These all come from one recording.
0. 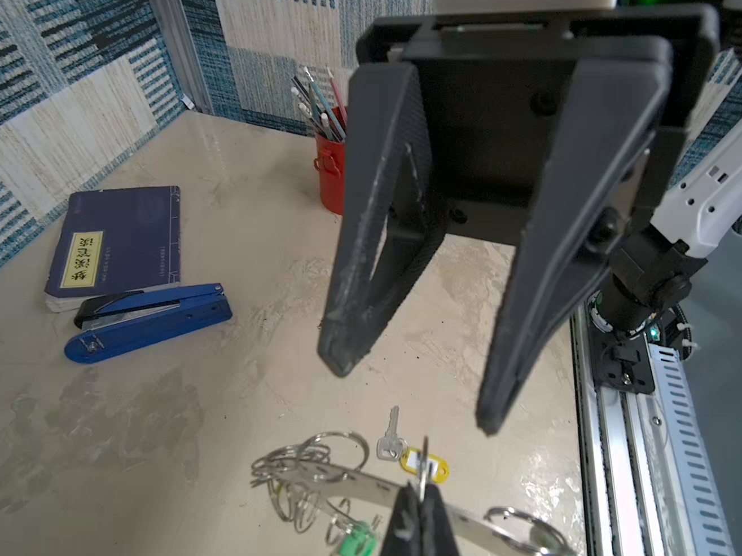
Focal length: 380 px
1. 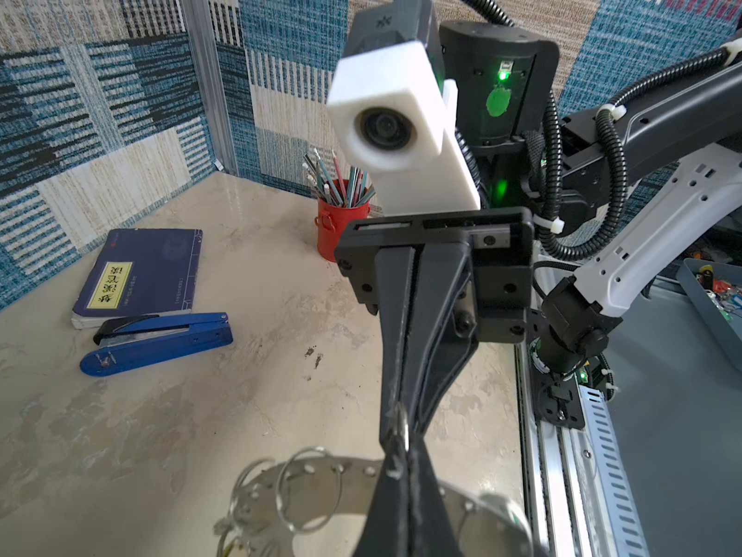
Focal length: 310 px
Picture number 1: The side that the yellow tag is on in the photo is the left.
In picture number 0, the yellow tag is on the left.
